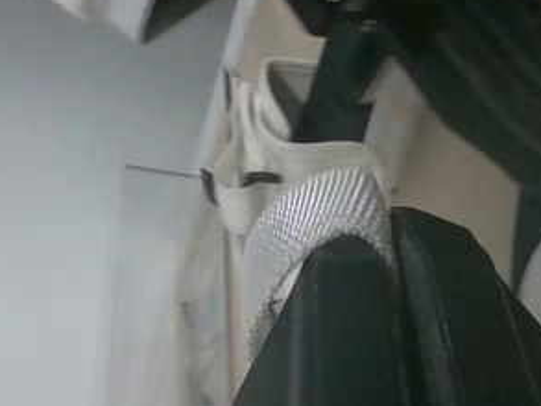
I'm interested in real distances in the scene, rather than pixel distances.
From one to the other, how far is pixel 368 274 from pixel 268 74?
13.26 inches

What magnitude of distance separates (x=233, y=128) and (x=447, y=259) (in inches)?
12.54

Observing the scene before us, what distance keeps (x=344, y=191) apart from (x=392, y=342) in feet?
0.10

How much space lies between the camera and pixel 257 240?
9.7 centimetres

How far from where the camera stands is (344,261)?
7.4 cm

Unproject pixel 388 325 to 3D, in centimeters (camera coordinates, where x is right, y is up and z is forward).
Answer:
(1.1, -1.1, 6.7)

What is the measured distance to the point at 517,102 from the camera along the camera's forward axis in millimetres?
152

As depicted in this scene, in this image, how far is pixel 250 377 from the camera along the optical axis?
0.07m

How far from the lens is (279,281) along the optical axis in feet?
0.28

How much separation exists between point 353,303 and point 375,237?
0.02 metres

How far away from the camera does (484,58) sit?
0.16 meters

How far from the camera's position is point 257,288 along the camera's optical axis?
0.09 meters

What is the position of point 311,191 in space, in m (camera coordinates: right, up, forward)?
(0.005, 0.002, 0.093)

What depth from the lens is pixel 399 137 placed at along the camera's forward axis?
1.112ft

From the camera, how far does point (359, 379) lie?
62 millimetres

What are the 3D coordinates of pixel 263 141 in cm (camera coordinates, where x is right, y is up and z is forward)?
(-0.3, 3.0, 35.0)
